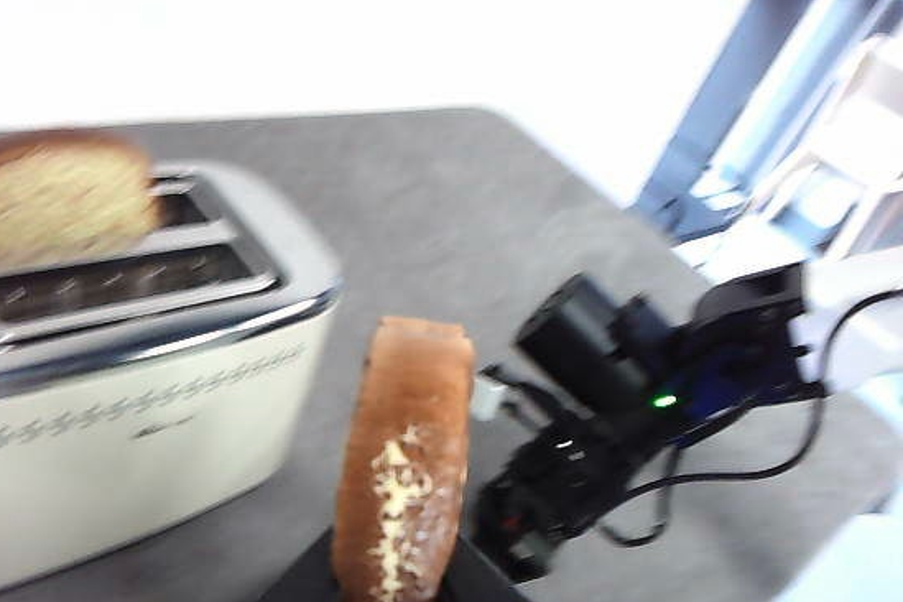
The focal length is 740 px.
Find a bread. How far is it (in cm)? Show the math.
Pixel: (56, 196)
Edge pixels: (43, 132), (60, 261)
Size in pixels = sqrt((60 - 43)**2 + (261 - 132)**2) = 130 px
True size ~ 6.5 cm
Depth = focal length * true size / size in pixels = 740 * 6.5 / 130 = 37.0 cm
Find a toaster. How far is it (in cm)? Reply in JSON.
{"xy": [53, 413], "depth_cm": 35.1}
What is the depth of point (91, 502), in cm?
41.8
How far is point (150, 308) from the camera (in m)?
0.379
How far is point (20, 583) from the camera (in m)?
0.444
